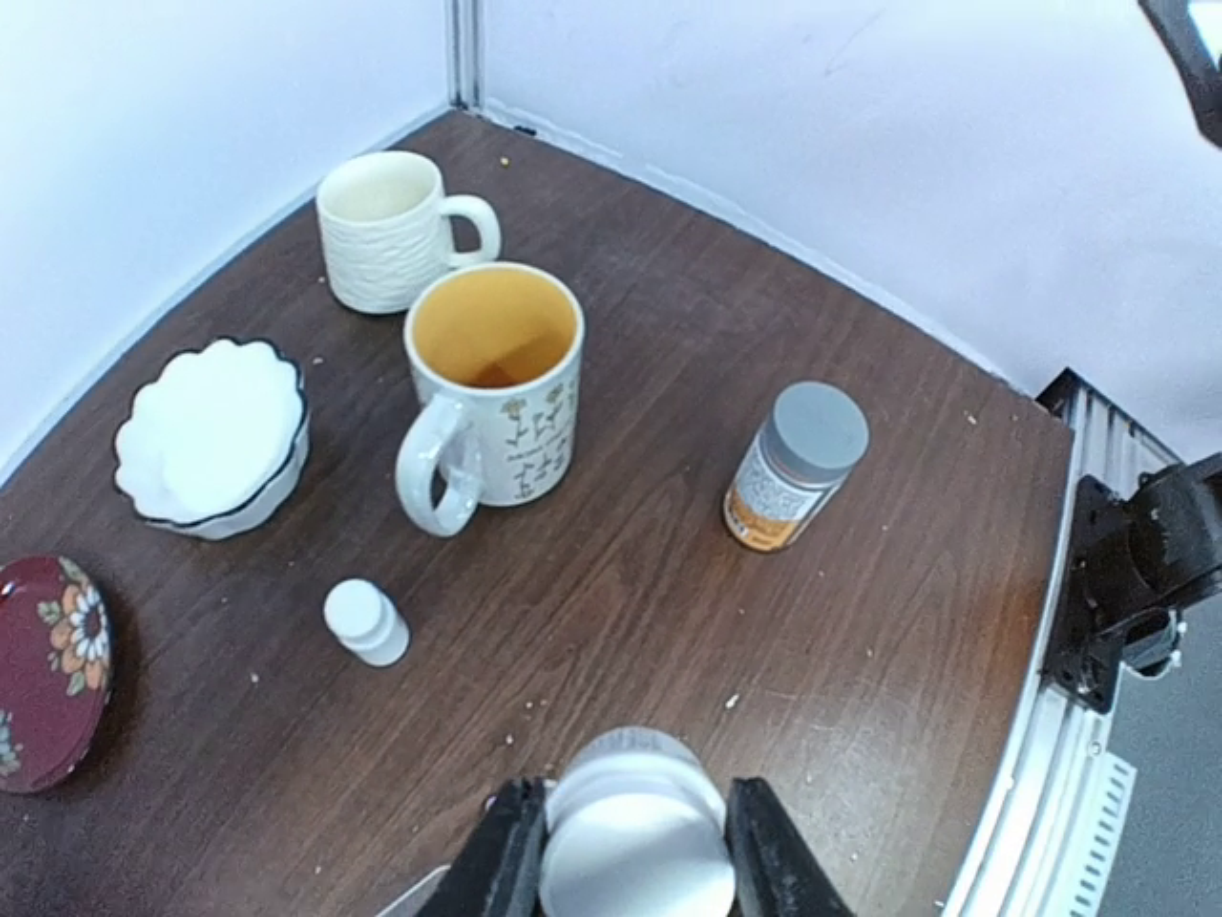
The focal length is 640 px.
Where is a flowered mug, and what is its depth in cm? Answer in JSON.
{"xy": [493, 335], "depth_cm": 35.2}
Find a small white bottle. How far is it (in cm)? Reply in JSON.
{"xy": [363, 619], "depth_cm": 28.5}
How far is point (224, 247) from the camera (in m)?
0.478
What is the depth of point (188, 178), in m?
0.405
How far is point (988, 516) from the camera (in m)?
0.429
